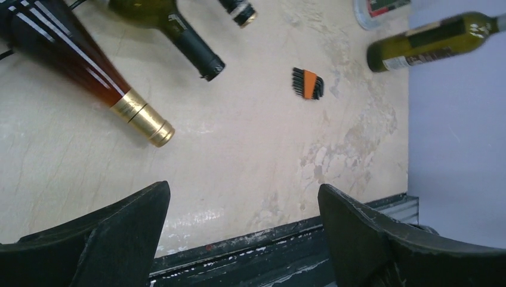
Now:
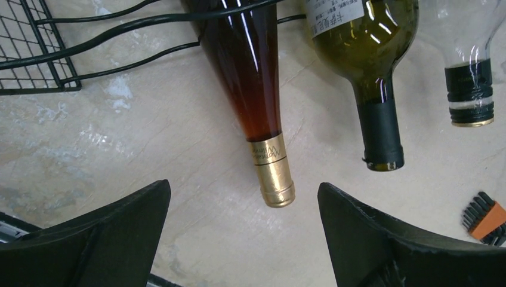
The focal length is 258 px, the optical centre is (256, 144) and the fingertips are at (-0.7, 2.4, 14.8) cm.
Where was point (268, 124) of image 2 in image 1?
[116, 86]
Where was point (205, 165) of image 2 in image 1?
[92, 154]
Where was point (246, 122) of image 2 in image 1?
[100, 96]
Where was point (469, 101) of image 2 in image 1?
[237, 8]
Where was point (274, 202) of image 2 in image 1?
[161, 140]
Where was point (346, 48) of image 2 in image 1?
[138, 7]
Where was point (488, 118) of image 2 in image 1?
[253, 13]
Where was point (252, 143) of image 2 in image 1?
[114, 106]
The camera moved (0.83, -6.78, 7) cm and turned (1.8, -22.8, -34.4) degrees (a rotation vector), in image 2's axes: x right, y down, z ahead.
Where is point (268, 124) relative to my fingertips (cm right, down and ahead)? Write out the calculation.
In image 1: (116, 86)
Lens distortion: small
Corrected for the turn = (116, 86) rotated by (-1.8, 22.8, 34.4) degrees = (273, 65)
Disparity in y = 65 - 124 = -59 px
Pixels from centre = 65 - 144 = -79 px
Depth = (focal length · move down - pixels from centre · move ahead) / disparity = (258 · (-6.78) - (-79) · 7) / (-59) = (-1749.24 - (-553)) / (-59) = -1196.24 / (-59) = 20.3 cm
Right of the camera = (x - centre x) · depth / focal length = (268 - 256) · 20.3 / 258 = 0.9 cm
Down from the camera = (y - centre y) · depth / focal length = (124 - 144) · 20.3 / 258 = -1.6 cm
From the fingertips = (right, down, depth) - fingertips = (0.9, -1.6, 20.3) - (-0.7, 2.4, 14.8) = (1.6, -4.0, 5.5) cm
Is that point where the fingertips would close? no
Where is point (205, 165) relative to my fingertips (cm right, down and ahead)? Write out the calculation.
In image 1: (92, 154)
Lens distortion: small
Corrected for the turn = (92, 154) rotated by (-1.8, 22.8, 34.4) degrees = (224, 106)
Disparity in y = 106 - 165 = -59 px
Pixels from centre = 106 - 144 = -38 px
Depth = (focal length · move down - pixels from centre · move ahead) / disparity = (258 · (-6.78) - (-38) · 7) / (-59) = (-1749.24 - (-266)) / (-59) = -1483.24 / (-59) = 25.1 cm
Right of the camera = (x - centre x) · depth / focal length = (205 - 256) · 25.1 / 258 = -5.0 cm
Down from the camera = (y - centre y) · depth / focal length = (165 - 144) · 25.1 / 258 = 2.0 cm
From the fingertips = (right, down, depth) - fingertips = (-5.0, 2.0, 25.1) - (-0.7, 2.4, 14.8) = (-4.3, -0.4, 10.3) cm
Is that point where the fingertips would close? no
